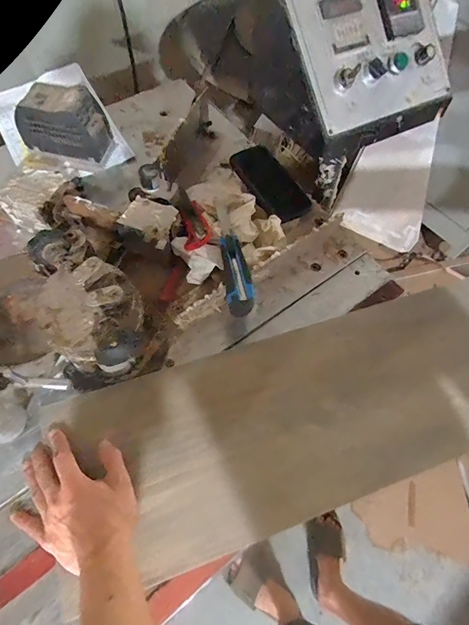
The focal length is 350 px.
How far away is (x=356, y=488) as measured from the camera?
1.474 ft

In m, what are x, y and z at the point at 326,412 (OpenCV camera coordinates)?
(0.129, 0.140, 0.485)

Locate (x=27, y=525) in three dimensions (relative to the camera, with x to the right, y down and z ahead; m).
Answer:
(-0.244, 0.250, 0.406)

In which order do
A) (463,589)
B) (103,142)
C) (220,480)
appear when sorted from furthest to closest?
(463,589), (103,142), (220,480)

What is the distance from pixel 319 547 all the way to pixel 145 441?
931 millimetres

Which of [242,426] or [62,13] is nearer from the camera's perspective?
[242,426]

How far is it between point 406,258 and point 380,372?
135.7 centimetres

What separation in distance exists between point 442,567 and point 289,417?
3.523 feet

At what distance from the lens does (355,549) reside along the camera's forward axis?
1.111 m

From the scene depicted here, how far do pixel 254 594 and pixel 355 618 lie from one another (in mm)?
307

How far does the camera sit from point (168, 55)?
113.3 cm

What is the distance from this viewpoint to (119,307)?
395 millimetres

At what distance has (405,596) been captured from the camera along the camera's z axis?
3.415ft

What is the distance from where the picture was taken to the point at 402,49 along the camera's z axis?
554 mm

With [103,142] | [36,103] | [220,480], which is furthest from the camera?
[103,142]

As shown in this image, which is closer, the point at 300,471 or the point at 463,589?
the point at 300,471

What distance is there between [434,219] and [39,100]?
4.839 ft

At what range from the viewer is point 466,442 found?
1.560ft

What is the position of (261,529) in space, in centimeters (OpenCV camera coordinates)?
(3.3, 26.7, 42.5)

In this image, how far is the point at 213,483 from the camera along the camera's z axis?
43.8 cm

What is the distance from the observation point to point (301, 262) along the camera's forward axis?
601 mm

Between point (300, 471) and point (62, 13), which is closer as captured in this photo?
point (300, 471)

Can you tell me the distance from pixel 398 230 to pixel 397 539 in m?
1.220
